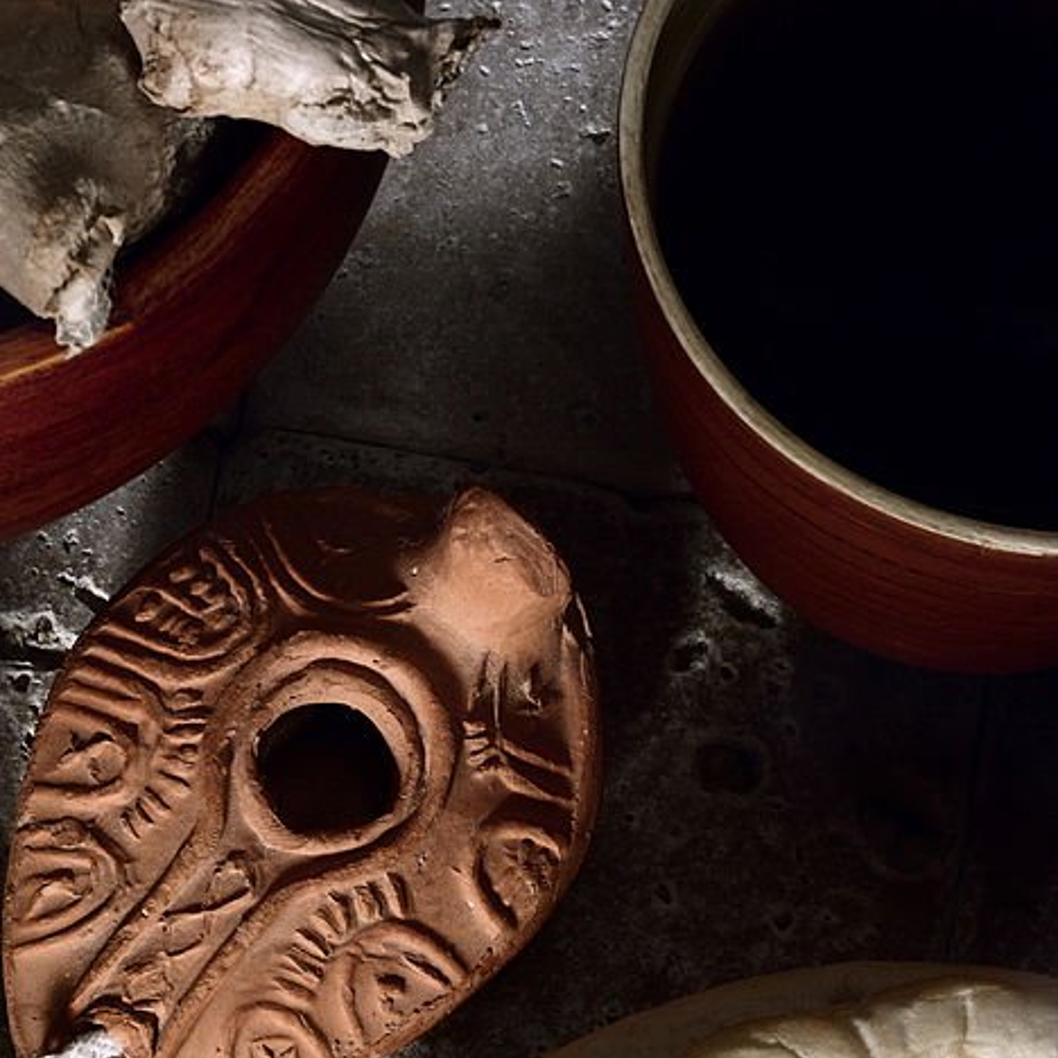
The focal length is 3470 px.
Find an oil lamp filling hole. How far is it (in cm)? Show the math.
Pixel: (326, 772)
Edge pixels: (261, 744), (394, 799)
Size in pixels = √((394 - 261)² + (799 - 744)²) = 144 px
True size ≈ 2.2 cm
Depth = focal length × true size / size in pixels = 3470 × 2.2 / 144 = 53.0 cm
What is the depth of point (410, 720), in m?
0.513
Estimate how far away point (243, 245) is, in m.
0.480
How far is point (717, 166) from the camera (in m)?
0.506
